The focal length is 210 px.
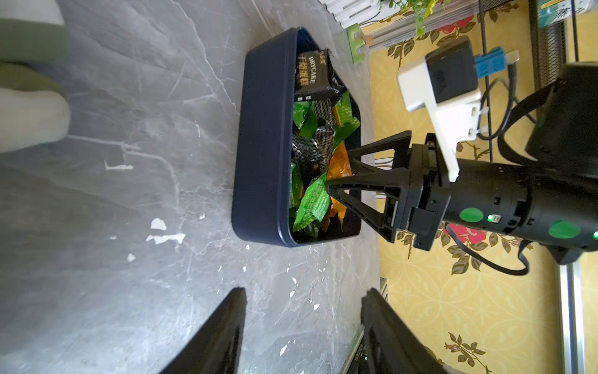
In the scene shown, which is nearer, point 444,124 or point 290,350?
point 444,124

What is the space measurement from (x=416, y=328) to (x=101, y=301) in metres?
0.797

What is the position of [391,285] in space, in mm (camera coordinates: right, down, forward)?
(298, 318, 680)

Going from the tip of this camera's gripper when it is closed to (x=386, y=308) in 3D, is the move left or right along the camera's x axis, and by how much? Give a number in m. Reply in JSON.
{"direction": "right", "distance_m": 0.032}

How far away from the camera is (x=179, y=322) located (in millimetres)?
144

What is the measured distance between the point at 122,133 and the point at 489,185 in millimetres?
263

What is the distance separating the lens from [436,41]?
60.7cm

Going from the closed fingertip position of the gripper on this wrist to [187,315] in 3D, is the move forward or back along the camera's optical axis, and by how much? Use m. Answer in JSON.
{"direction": "forward", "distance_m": 0.053}

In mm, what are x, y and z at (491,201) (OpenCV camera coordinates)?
(154, 15, 167)

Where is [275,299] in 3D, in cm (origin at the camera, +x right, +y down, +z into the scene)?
(-2.7, 12.2, 22.9)

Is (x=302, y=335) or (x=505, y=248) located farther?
(x=505, y=248)

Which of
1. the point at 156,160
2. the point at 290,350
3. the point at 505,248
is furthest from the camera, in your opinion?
the point at 505,248

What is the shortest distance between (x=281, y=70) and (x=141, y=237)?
0.502 ft

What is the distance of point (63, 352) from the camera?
3.93 inches

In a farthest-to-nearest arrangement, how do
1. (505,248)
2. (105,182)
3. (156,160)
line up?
(505,248) → (156,160) → (105,182)

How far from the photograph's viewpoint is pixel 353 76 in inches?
19.97

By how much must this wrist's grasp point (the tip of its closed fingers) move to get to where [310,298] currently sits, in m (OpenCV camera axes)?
(0.014, 0.101, 0.194)

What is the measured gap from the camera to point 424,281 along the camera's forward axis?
63.3 centimetres

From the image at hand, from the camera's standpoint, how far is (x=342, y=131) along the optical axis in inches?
11.20

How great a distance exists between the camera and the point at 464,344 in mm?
581

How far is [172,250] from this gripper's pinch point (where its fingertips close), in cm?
9.9

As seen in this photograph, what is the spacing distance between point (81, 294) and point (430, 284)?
758mm

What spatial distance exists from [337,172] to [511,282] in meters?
0.626

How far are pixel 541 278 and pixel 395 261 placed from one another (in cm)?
32.5

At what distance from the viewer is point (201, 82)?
0.167m

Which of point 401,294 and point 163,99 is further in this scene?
point 401,294

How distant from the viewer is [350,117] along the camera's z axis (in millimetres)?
286
